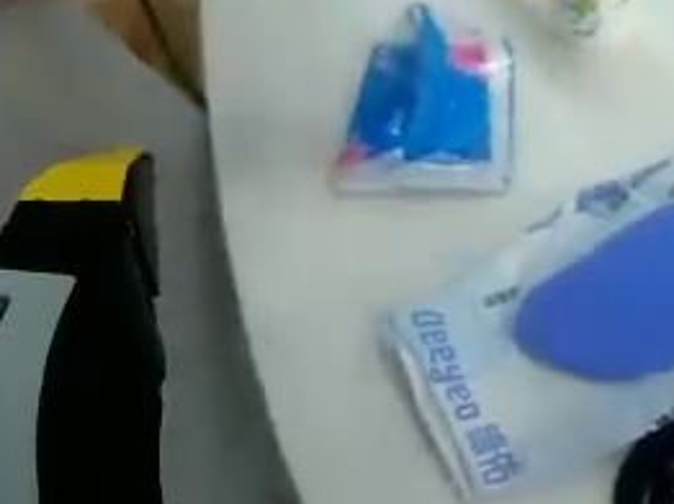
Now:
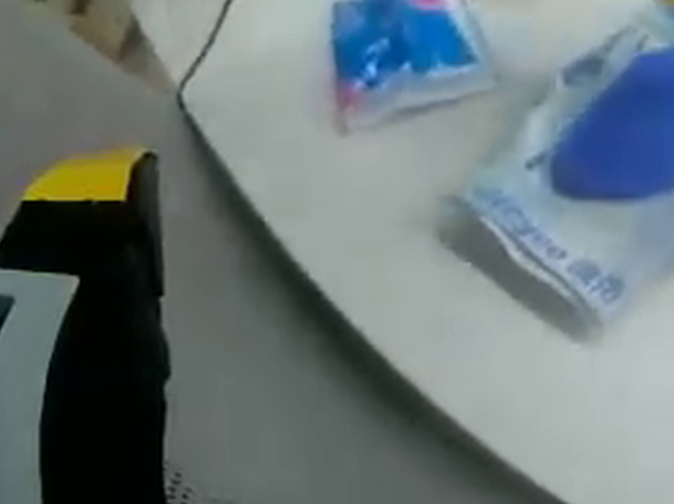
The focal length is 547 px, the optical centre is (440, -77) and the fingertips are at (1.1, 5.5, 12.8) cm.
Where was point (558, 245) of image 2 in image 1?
[475, 403]
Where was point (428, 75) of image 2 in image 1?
[426, 164]
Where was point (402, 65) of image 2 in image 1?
[401, 145]
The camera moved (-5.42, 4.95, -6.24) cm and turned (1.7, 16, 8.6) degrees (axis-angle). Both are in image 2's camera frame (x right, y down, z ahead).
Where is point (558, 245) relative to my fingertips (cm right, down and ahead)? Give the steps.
Match in image 1: (475, 403)
Lens distortion: too large to triangulate
Estimated depth ≈ 21.6 cm
Right of the camera ≈ 5.4 cm
Down from the camera ≈ 14.9 cm
Offset = (right, down, depth) - fingertips = (5.4, 14.9, 21.6) - (1.1, 5.5, 12.8) = (4.3, 9.4, 8.8) cm
Would the fingertips close on that exact spot? no
